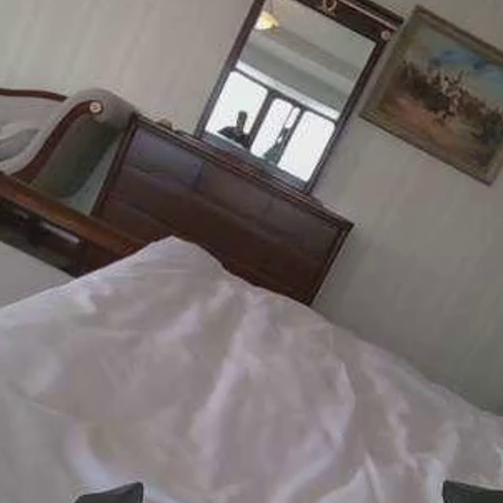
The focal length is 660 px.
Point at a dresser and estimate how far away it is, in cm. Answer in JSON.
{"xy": [169, 185], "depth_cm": 304.8}
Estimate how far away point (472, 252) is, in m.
3.548
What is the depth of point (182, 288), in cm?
118.5
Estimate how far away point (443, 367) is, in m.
3.699
